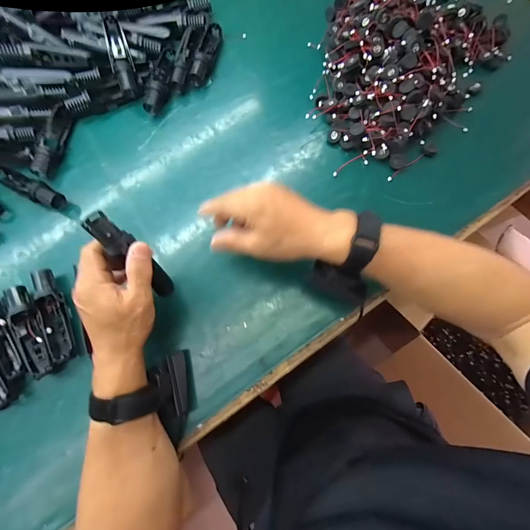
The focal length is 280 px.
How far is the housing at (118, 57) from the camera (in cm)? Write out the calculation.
Opposite edges: (107, 16), (133, 99)
True span ≈ 13.7 cm
Apparent span = √((133 − 107)² + (99 − 16)²) = 87 px
Distance from the camera = focal length × true span ÷ apparent span = 280 × 13.7 ÷ 87 = 44.1 cm
